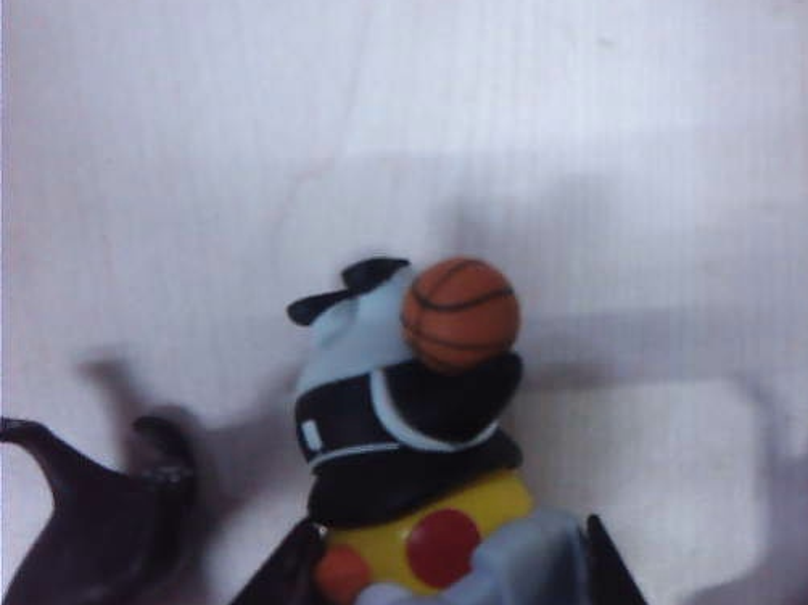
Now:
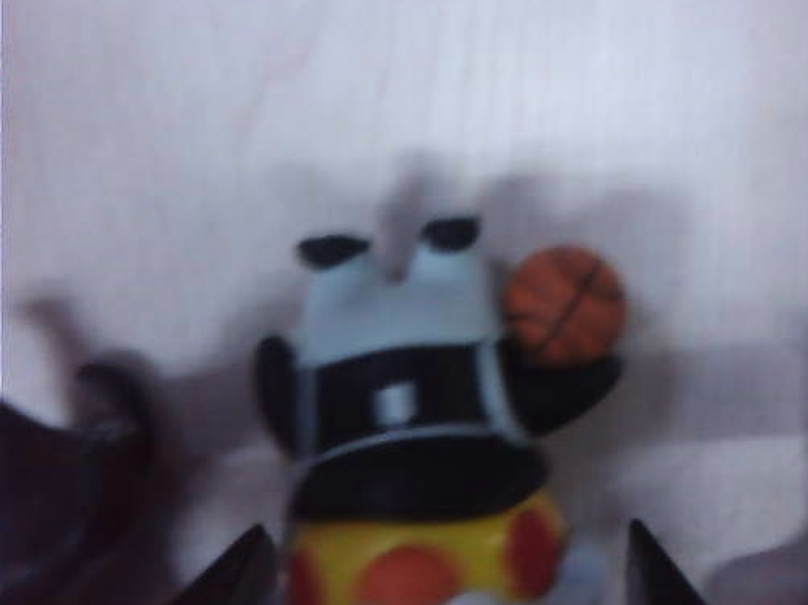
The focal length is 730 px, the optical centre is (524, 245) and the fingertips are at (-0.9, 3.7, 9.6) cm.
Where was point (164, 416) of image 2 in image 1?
[208, 463]
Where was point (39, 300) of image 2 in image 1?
[100, 361]
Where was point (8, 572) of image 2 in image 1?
[82, 591]
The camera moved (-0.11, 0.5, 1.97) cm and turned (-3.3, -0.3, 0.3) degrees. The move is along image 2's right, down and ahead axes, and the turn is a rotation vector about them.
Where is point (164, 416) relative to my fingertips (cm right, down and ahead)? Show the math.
In image 1: (208, 463)
Lens distortion: small
With the camera's turn undone = (208, 463) rotated by (3.3, 0.3, -0.3) degrees = (218, 419)
Parallax in x = 218 - 164 = 54 px
Pixels from centre = 218 - 524 = -306 px
Depth = (focal length * move right - pixels from centre * move ahead) / parallax = (730 * (-0.11) - (-306) * 1.97) / 54 = (-80.3 - (-602.82)) / 54 = 522.52 / 54 = 9.7 cm
Right of the camera = (x - centre x) * depth / focal length = (164 - 524) * 9.7 / 730 = -4.8 cm
Down from the camera = (y - centre y) * depth / focal length = (416 - 245) * 9.7 / 730 = 2.3 cm
From the fingertips = (right, down, depth) - fingertips = (-4.8, 2.3, 9.7) - (-0.9, 3.7, 9.6) = (-3.9, -1.4, 0.1) cm
Between the fingers? maybe
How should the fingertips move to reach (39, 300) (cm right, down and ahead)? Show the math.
In image 1: (100, 361)
Lens distortion: small
With the camera's turn undone = (100, 361) rotated by (3.3, 0.3, -0.3) degrees = (109, 320)
Parallax in x = 109 - 39 = 70 px
Pixels from centre = 109 - 524 = -415 px
Depth = (focal length * move right - pixels from centre * move ahead) / parallax = (730 * (-0.11) - (-415) * 1.97) / 70 = (-80.3 - (-817.55)) / 70 = 737.25 / 70 = 10.5 cm
Right of the camera = (x - centre x) * depth / focal length = (39 - 524) * 10.5 / 730 = -7.0 cm
Down from the camera = (y - centre y) * depth / focal length = (300 - 245) * 10.5 / 730 = 0.8 cm
From the fingertips = (right, down, depth) - fingertips = (-7.0, 0.8, 10.5) - (-0.9, 3.7, 9.6) = (-6.1, -2.9, 0.9) cm
Between the fingers? no
